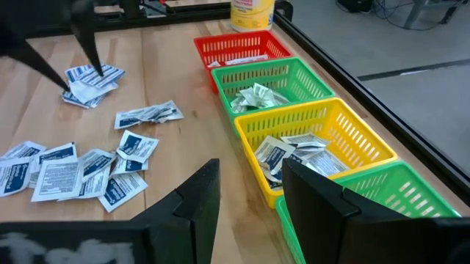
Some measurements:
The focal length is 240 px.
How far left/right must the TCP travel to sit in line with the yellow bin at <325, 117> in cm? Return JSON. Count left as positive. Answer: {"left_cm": -11.9}
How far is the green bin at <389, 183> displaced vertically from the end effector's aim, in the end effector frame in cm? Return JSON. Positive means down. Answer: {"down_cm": 9.0}
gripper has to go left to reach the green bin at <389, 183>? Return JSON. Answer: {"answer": false}
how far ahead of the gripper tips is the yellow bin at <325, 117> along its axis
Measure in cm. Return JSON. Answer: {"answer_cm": 22.8}
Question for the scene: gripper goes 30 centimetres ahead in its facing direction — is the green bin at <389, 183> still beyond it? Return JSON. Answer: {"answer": false}
